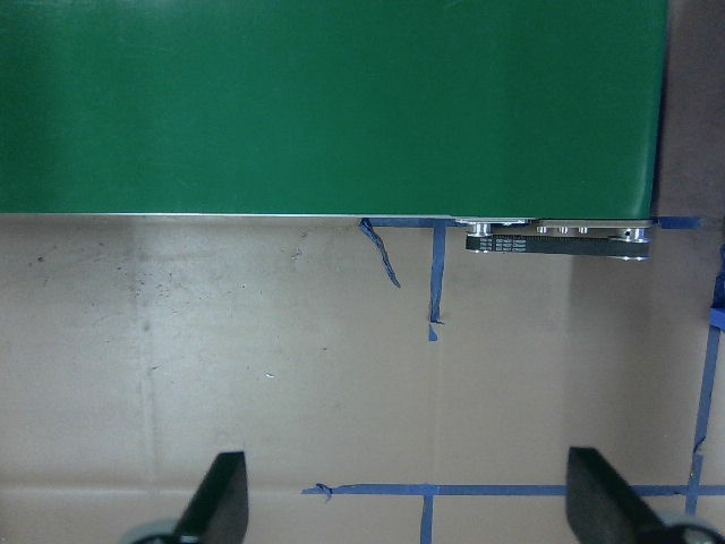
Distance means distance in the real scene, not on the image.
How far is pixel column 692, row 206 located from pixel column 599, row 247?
12.9 cm
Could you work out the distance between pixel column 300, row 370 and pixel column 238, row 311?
7.3 cm
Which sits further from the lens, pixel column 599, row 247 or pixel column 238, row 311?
pixel column 238, row 311
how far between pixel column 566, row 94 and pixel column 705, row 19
16.5 cm
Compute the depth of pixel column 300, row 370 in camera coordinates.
45.1 cm
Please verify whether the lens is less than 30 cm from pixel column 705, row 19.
no
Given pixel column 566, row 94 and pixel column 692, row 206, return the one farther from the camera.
pixel column 692, row 206
